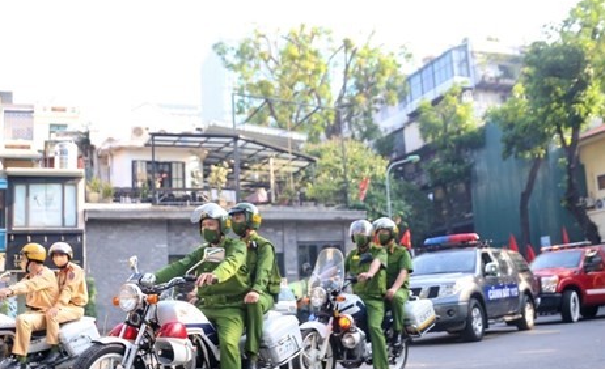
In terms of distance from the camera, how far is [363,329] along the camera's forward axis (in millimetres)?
8550

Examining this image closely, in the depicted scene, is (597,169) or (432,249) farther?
(597,169)

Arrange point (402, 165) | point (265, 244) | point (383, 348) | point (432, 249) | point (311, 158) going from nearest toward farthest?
1. point (265, 244)
2. point (383, 348)
3. point (432, 249)
4. point (311, 158)
5. point (402, 165)

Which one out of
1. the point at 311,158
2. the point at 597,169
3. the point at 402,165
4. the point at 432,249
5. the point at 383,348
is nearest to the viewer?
the point at 383,348

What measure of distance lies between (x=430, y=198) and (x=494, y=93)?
841 cm

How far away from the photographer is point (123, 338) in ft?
18.3

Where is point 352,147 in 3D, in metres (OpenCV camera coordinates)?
(2.58, -1.91, 38.75)

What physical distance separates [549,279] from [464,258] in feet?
11.3

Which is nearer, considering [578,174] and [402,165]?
[578,174]

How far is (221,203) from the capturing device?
2771 centimetres

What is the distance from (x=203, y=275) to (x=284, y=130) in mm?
34608

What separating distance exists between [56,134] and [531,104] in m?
23.1

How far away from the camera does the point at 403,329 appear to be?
29.4ft

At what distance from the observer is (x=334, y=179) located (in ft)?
116

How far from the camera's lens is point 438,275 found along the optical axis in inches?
574

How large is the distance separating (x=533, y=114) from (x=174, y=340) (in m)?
29.2

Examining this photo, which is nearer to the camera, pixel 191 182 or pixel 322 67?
pixel 191 182

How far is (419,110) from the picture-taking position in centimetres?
4441

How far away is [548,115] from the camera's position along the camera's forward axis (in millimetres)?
31798

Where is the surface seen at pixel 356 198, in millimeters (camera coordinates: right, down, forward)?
(2583, 654, 36023)

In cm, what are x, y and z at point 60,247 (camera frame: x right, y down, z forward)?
(-287, 75, 897)

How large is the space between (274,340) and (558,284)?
12237mm

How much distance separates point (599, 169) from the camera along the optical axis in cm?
3791
